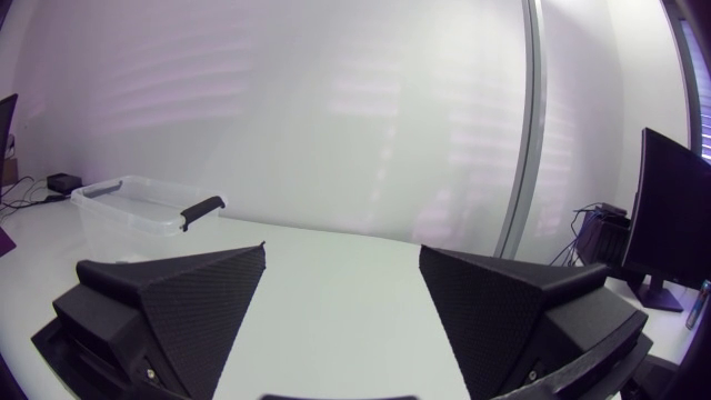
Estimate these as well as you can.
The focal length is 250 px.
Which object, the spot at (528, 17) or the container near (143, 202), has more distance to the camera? The spot at (528, 17)
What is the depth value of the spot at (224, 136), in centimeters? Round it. 73 cm
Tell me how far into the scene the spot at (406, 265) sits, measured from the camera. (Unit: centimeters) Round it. 63 cm
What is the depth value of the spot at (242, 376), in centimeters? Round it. 24 cm
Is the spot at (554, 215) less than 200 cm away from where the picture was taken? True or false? True
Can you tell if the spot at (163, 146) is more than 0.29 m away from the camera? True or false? True
